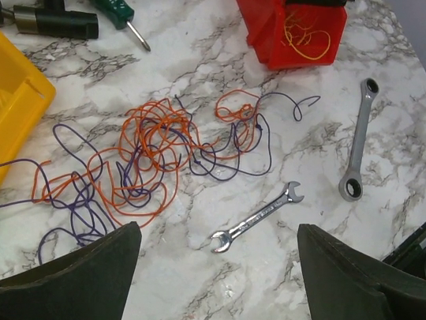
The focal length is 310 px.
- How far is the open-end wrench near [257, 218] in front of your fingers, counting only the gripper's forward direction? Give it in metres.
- Looks like 0.136 m.
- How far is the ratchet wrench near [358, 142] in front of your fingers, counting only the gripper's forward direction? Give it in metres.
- Looks like 0.287 m.
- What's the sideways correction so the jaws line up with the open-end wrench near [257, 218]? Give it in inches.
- From here, 1.4 in to the right.
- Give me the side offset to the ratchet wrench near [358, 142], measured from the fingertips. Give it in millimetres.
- Around 200 mm to the right.
